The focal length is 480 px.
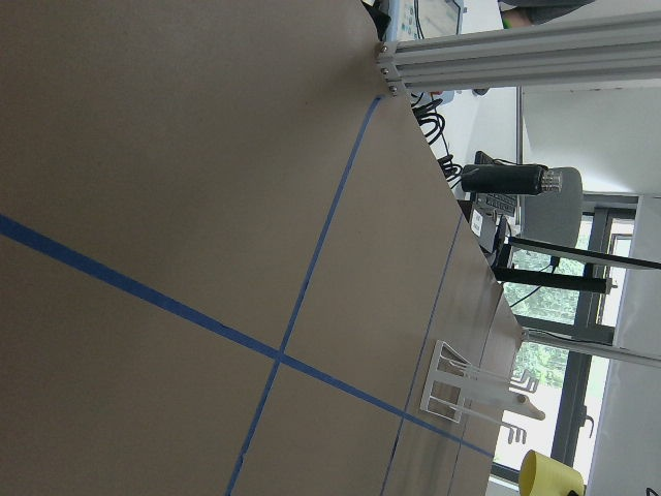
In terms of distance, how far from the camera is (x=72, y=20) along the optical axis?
297mm

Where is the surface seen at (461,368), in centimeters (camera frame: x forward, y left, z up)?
(101.3, -27.4, -24.8)

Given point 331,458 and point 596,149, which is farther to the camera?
point 596,149

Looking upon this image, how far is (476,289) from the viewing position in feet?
3.549

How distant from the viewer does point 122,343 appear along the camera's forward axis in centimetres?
35.3

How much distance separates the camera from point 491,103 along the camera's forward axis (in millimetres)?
1336

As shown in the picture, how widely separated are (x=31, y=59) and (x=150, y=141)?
90mm

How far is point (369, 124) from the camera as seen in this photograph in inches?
23.91

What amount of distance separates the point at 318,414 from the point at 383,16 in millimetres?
573

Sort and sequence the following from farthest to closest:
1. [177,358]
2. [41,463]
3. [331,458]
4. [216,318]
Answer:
[331,458], [216,318], [177,358], [41,463]

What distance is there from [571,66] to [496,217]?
0.877 meters

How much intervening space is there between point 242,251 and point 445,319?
59.2 centimetres

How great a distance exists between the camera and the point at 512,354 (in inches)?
58.72

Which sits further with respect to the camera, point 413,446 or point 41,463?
point 413,446

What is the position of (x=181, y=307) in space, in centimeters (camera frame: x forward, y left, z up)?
(39.4, 12.3, -4.6)

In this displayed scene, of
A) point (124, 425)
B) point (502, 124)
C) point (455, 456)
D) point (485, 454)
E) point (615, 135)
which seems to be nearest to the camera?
point (124, 425)

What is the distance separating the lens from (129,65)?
33.2 cm

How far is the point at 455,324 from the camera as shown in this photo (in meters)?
0.993

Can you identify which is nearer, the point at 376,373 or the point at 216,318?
the point at 216,318

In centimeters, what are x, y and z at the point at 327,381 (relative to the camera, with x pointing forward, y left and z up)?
(59.9, 0.4, -16.3)

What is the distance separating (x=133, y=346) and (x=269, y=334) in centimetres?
15.6

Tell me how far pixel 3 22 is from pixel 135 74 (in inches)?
3.32

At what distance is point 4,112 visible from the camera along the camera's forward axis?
27.2 centimetres
